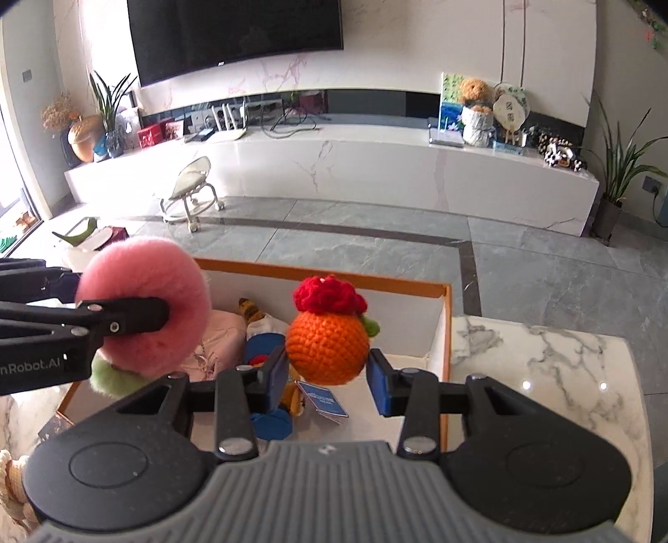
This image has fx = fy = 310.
Would a 0.014 m slot accommodate the orange crocheted fruit seen at (328, 346) widthwise? (Y/N)
N.
Kindly provide the distance between the pompom seen at (318, 295) and the orange crocheted fruit seen at (328, 346). Use meters. A rough figure will do.
0.02
